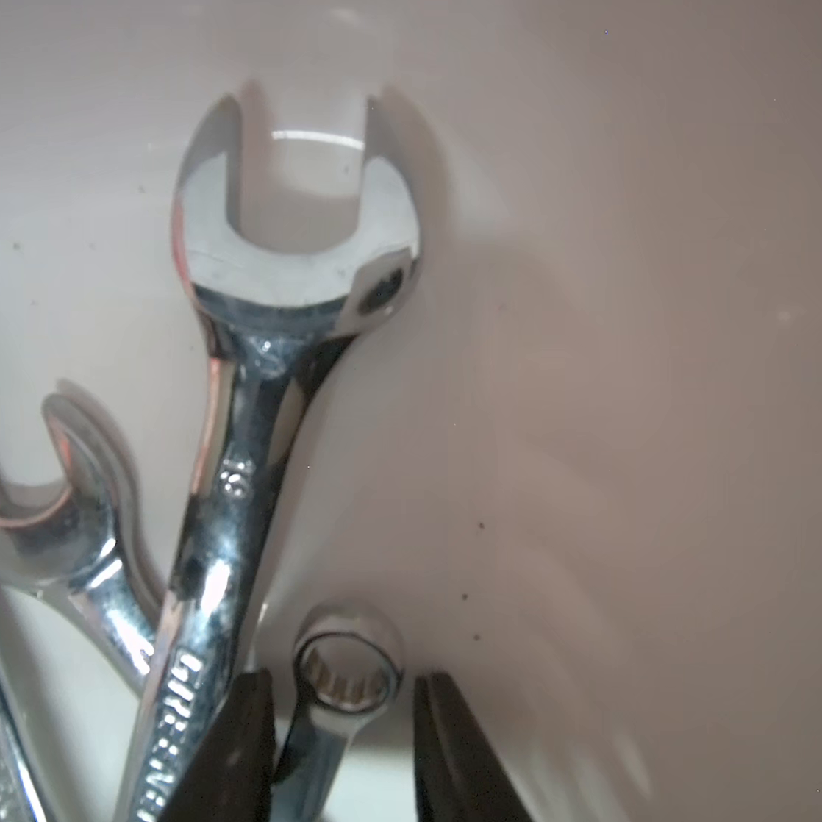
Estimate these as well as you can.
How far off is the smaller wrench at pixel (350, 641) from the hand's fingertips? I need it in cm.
1.1cm

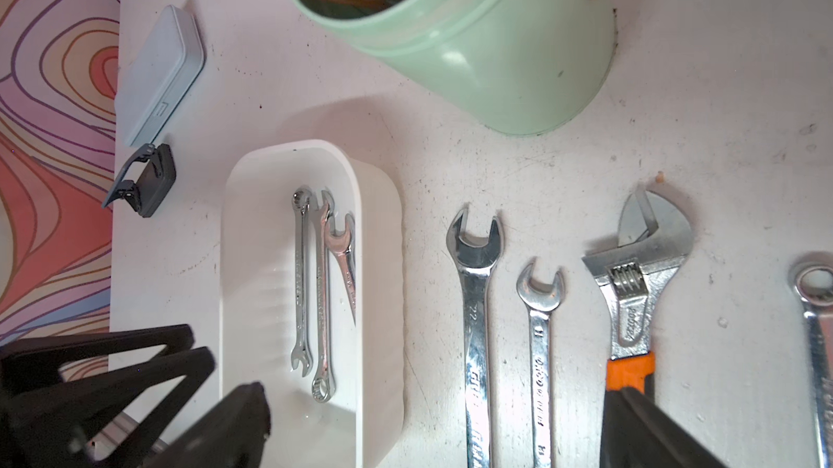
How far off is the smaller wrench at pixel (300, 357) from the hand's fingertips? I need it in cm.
29.6cm

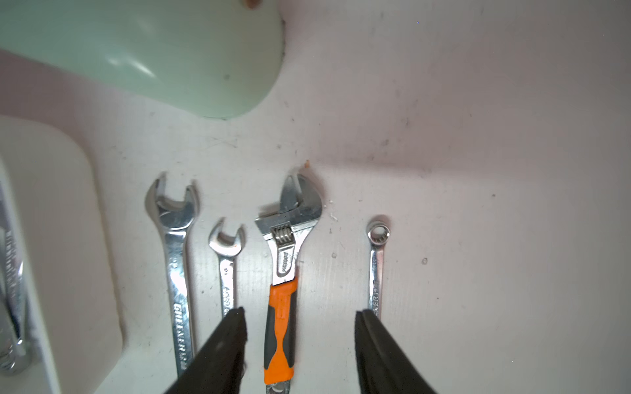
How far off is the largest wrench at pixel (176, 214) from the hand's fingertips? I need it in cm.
15.0cm

